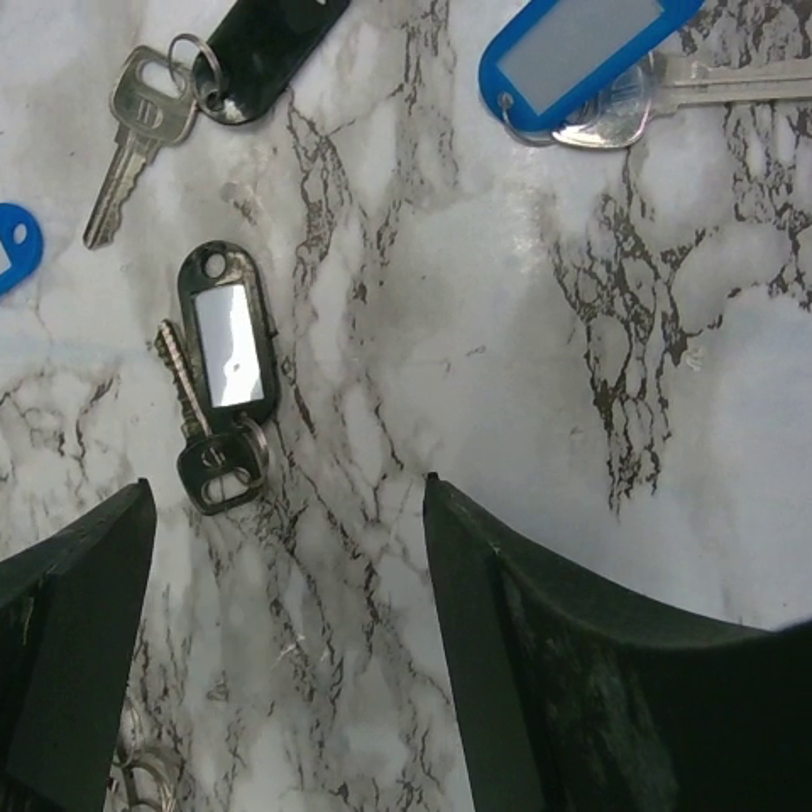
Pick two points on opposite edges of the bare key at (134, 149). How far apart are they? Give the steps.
True size: about 5.1 cm
Edges: (91, 249), (172, 64)
Size in the image = sqrt((172 - 91)^2 + (249 - 64)^2) = 202 px
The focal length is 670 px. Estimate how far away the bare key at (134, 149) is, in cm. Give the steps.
Distance from the camera = focal length * true size / size in the image = 670 * 5.1 / 202 = 16.9 cm
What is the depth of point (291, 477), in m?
0.172
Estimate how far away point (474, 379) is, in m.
0.156
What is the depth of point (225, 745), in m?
0.189
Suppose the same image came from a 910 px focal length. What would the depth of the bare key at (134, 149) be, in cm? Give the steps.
Distance from the camera = focal length * true size / size in the image = 910 * 5.1 / 202 = 23.0 cm
